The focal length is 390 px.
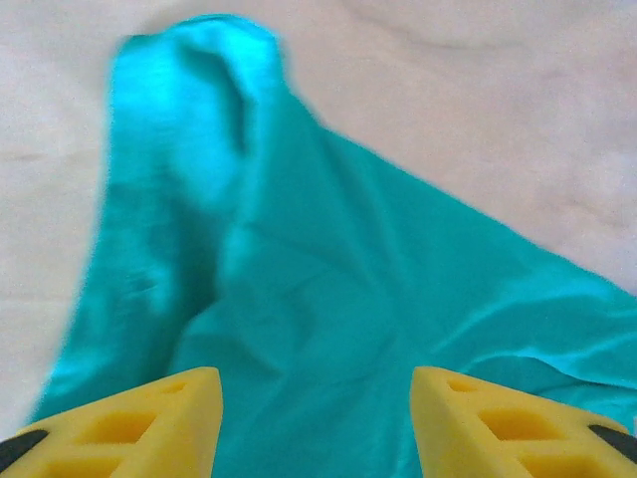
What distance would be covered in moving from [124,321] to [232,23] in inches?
5.11

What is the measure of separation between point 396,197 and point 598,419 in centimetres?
16.7

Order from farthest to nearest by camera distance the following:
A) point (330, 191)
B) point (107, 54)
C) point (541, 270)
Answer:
1. point (541, 270)
2. point (330, 191)
3. point (107, 54)

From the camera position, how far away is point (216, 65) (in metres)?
0.16

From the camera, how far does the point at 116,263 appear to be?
14.6 centimetres

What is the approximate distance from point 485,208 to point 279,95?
17.4cm

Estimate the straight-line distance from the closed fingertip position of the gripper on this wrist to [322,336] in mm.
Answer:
103

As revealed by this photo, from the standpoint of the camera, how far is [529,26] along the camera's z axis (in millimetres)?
297

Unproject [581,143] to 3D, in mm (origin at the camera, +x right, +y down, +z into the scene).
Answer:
(247, -89, 355)

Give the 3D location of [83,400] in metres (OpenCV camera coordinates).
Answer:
(-0.084, 0.059, 0.142)

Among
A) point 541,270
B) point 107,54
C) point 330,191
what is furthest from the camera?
point 541,270

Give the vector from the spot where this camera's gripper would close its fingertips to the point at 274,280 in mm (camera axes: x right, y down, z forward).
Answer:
(-19, -17, 89)

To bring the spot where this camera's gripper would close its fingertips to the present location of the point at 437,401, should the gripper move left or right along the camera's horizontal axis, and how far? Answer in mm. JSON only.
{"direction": "right", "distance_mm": 23}

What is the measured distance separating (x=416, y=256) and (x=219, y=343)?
126 millimetres

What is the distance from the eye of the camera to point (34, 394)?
13.6 cm

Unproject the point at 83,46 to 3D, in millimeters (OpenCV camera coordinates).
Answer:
(-82, -70, 139)

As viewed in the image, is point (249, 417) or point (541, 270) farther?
point (541, 270)

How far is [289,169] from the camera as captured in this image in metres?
0.18

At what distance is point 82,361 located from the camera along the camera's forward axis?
0.14 metres

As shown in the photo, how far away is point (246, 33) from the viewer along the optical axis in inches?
6.63

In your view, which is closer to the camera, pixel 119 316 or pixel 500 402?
pixel 500 402

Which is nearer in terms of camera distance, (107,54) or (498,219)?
(107,54)

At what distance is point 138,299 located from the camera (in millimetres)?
150

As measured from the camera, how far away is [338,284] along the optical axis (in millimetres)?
201

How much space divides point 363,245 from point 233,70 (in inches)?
4.15

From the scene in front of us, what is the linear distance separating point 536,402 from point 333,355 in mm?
135

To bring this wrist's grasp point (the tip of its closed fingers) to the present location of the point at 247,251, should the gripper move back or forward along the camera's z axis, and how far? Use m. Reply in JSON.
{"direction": "forward", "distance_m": 0.082}
